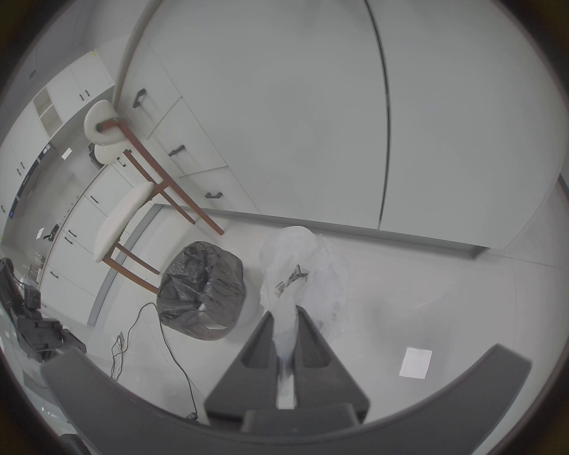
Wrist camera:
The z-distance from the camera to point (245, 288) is 36.8 centimeters.
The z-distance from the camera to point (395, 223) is 32.0 centimeters.
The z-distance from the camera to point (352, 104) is 17.1 centimeters.
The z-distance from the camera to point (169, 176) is 49.3 centimeters.
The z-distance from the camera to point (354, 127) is 19.9 centimeters.
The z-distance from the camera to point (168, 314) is 28.1 centimeters.
